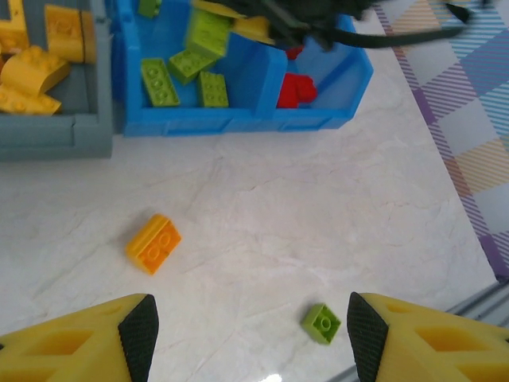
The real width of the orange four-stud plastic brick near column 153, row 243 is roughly 49mm.
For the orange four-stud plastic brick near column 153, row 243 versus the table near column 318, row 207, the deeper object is the table.
